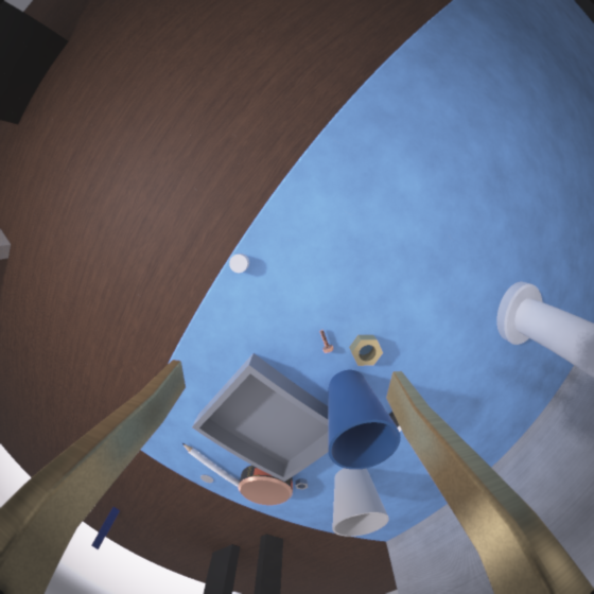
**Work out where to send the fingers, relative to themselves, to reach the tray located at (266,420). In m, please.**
0.037 meters left, then 0.180 meters down, then 0.174 meters forward

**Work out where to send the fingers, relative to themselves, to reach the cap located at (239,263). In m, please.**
0.056 meters left, then 0.027 meters up, then 0.171 meters forward

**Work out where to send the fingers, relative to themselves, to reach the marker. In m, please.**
0.132 meters left, then 0.284 meters down, then 0.165 meters forward

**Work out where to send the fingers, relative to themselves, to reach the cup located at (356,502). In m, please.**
0.085 meters right, then 0.275 meters down, then 0.096 meters forward

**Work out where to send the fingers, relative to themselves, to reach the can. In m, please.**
0.045 meters left, then 0.295 meters down, then 0.138 meters forward

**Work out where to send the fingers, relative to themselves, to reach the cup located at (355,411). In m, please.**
0.057 meters right, then 0.092 meters down, then 0.089 meters forward

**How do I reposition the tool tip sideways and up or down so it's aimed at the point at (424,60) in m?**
0.170 meters right, then 0.304 meters up

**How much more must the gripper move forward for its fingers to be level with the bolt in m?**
around 0.172 meters

